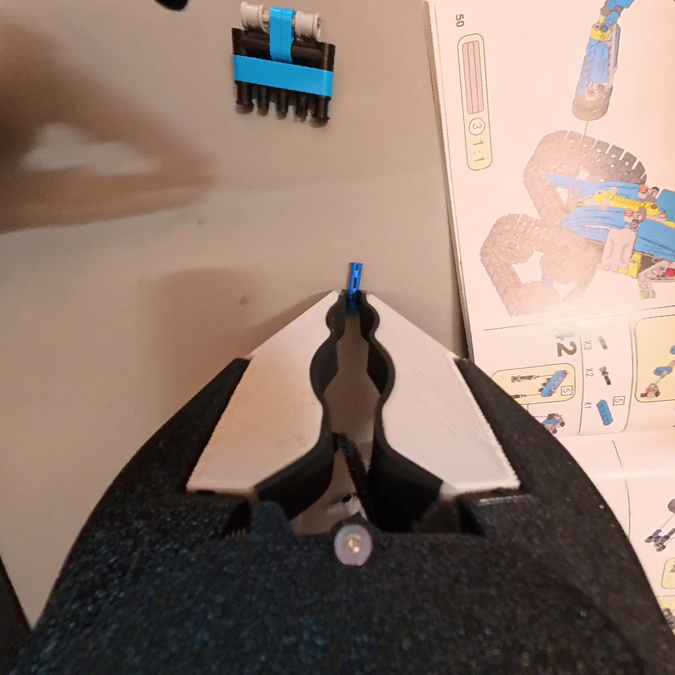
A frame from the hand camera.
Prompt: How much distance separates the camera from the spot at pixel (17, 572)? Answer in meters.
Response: Depth: 0.229 m.

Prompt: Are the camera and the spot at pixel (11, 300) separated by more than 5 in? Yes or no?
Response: Yes

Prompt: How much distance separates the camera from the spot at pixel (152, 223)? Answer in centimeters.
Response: Roughly 16.2 cm from the viewpoint.

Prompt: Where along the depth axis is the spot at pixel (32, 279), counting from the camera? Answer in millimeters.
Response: It's about 178 mm away.

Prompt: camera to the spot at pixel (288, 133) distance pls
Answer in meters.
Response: Somewhere near 0.143 m.

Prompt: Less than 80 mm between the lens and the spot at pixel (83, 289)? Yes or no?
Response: No

